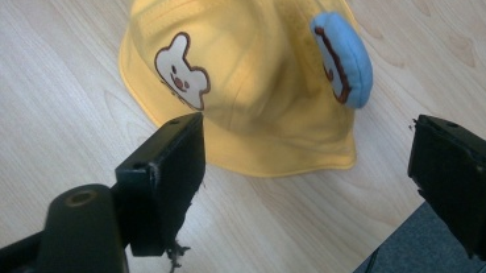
Q1. With respect to the hat at (243, 50), what is the relative position of the blue ear at (348, 65) along the camera's left/right, up/down and forward/back axes? Round it.
A1. right: 4 centimeters, down: 1 centimeter, back: 4 centimeters

Q2. The gripper's maximum opening is 3 centimeters. Is the blue ear at (348, 65) too wide to go between the fingers? Reply YES or NO.
A2. NO

